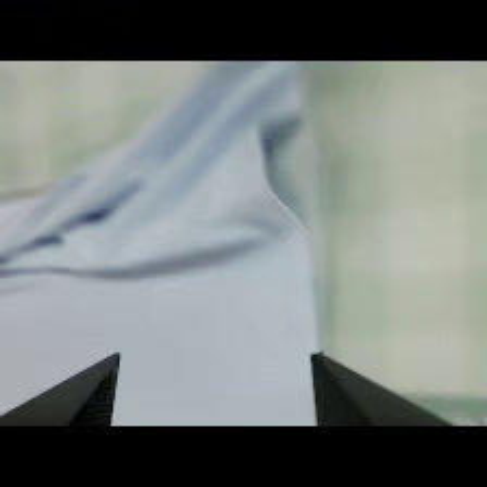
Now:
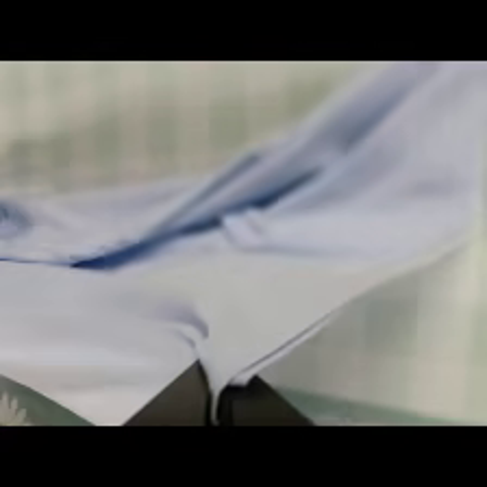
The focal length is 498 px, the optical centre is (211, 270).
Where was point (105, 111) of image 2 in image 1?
out of view
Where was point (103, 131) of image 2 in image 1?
out of view
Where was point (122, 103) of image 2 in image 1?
out of view
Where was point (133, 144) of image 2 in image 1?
out of view
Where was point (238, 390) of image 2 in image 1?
on the gripper
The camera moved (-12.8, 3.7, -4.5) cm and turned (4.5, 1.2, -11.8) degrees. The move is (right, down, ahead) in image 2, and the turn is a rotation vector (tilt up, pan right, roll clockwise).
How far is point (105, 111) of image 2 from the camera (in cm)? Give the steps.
Same point in image 1: out of view, so can't triangulate
Depth ≈ 50.5 cm
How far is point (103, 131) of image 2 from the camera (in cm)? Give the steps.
Same point in image 1: out of view, so can't triangulate
Depth ≈ 50.5 cm
